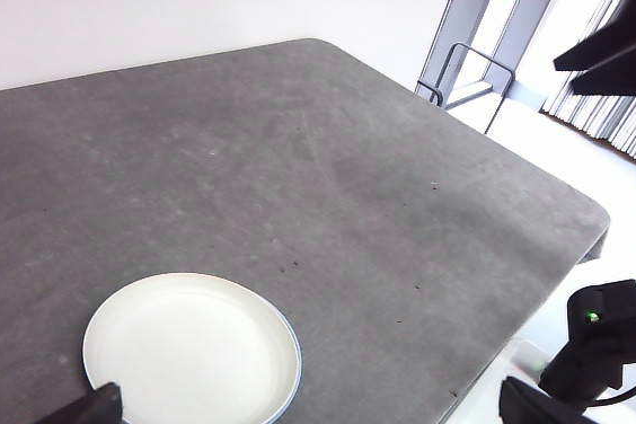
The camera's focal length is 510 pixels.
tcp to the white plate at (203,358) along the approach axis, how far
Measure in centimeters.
About 35.5 cm
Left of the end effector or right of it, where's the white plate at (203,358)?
Left
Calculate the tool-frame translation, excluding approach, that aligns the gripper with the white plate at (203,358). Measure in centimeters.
Left 11.3 cm, down 19.6 cm
